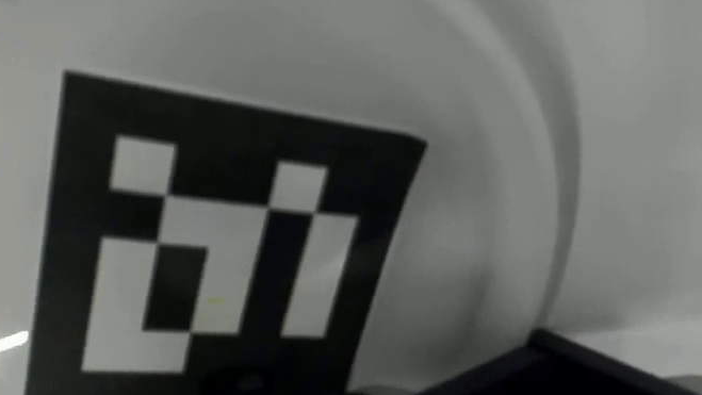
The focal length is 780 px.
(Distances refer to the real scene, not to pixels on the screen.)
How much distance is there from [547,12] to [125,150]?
7.7 cm

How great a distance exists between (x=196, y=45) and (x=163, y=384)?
0.07 metres

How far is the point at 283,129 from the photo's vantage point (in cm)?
13.9

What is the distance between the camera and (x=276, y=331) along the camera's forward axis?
151mm

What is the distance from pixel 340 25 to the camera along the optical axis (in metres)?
0.14

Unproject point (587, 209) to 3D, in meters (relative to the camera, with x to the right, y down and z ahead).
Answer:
(0.045, 0.002, 0.147)

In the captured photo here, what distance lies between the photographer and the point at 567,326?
0.508ft

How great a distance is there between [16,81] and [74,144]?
0.52 inches

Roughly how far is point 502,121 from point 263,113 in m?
0.04

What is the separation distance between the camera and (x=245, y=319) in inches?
5.89

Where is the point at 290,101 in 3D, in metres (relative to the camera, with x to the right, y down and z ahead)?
(-0.010, -0.016, 0.138)

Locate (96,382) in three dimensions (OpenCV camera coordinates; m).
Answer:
(-0.049, 0.036, 0.152)

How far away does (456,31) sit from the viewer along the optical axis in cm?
13.6

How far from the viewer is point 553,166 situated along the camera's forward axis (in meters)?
0.14

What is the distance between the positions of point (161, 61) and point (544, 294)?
8.3cm

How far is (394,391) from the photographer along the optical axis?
153mm

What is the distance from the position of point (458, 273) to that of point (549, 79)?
0.04 metres

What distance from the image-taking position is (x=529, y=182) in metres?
0.14
